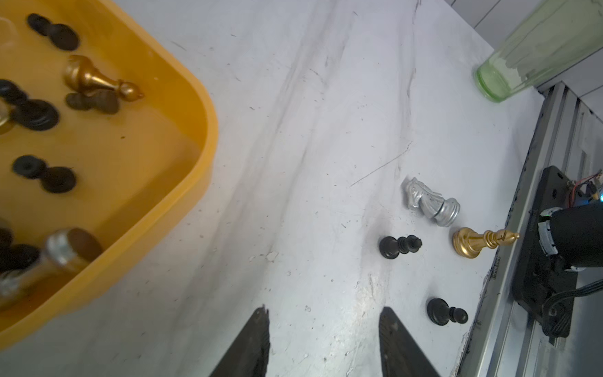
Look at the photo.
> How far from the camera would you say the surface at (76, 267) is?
The surface at (76, 267) sits about 0.137 m away.
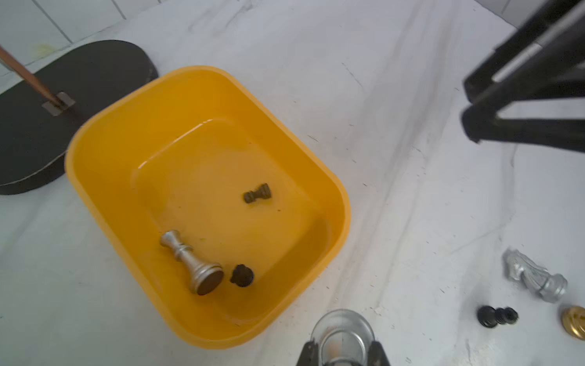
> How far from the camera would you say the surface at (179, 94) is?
The surface at (179, 94) sits about 0.316 m away.
